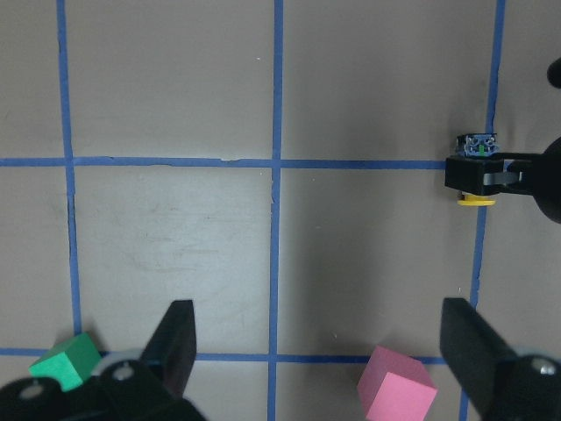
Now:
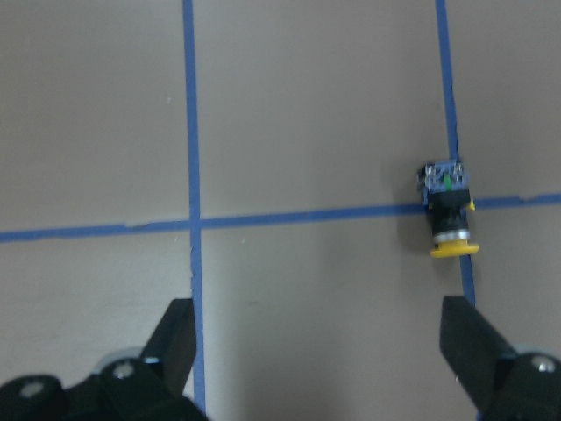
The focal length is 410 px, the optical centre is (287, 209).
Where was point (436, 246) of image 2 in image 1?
[462, 196]
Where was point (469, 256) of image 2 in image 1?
[486, 207]
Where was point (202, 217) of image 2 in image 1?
[282, 158]
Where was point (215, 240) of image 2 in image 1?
[291, 177]
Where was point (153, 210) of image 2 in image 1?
[244, 148]
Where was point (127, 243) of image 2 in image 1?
[222, 173]
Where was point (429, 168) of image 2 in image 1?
[469, 138]
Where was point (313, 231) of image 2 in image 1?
[368, 177]
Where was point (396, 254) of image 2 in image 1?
[430, 200]
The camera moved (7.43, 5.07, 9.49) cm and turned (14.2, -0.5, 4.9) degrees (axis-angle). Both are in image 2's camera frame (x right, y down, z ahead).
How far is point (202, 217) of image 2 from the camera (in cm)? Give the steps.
Match in image 1: (282, 158)
Lens distortion: small
With the camera's turn undone = (282, 158) rotated by (-14.2, 0.5, -4.9) degrees = (286, 260)
Disparity in x = 286 - 202 = 84 px
Pixels from centre = 286 - 287 = -1 px
Depth = (focal length * move right - pixels from centre * move ahead) / disparity = (410 * 7.43 - (-1) * 9.49) / 84 = (3046.3 - (-9.49)) / 84 = 3055.79 / 84 = 36.4 cm
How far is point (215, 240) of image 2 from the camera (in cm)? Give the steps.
Match in image 1: (291, 177)
Lens distortion: small
With the camera's turn undone = (291, 177) rotated by (-14.2, 0.5, -4.9) degrees = (296, 279)
Disparity in x = 296 - 215 = 81 px
Pixels from centre = 296 - 287 = 9 px
Depth = (focal length * move right - pixels from centre * move ahead) / disparity = (410 * 7.43 - 9 * 9.49) / 81 = (3046.3 - 85.41) / 81 = 2960.89 / 81 = 36.6 cm
